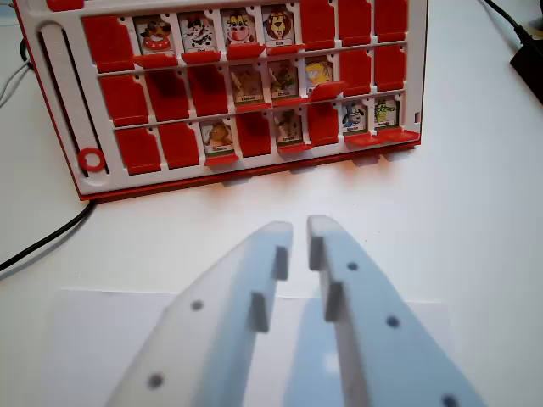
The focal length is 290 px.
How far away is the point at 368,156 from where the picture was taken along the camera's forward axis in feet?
0.935

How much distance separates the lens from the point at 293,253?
238 mm

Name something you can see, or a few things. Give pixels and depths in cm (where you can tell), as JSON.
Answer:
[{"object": "black cable", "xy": [42, 242]}, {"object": "red ring", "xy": [91, 158]}, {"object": "white sheet", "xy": [85, 339], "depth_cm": 20.4}]

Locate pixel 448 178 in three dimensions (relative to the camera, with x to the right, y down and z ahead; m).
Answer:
(0.163, -0.016, 0.278)

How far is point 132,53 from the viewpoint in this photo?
21.5 cm

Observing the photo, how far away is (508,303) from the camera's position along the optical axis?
0.228m

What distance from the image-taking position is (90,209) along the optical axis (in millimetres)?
247

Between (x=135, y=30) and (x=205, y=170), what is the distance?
0.375 feet

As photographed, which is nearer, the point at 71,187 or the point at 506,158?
the point at 71,187

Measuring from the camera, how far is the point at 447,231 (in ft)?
0.833

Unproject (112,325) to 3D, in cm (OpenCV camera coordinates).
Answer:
(-11.5, 9.3, 20.9)

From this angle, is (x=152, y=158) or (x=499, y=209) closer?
(x=152, y=158)

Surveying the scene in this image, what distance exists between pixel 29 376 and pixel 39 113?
0.757 feet

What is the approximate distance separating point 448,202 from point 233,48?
0.224 meters

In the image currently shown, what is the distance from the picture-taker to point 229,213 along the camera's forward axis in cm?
25.3

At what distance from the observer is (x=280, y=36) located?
9.23 inches

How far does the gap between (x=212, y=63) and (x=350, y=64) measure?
11.4cm

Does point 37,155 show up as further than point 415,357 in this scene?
Yes
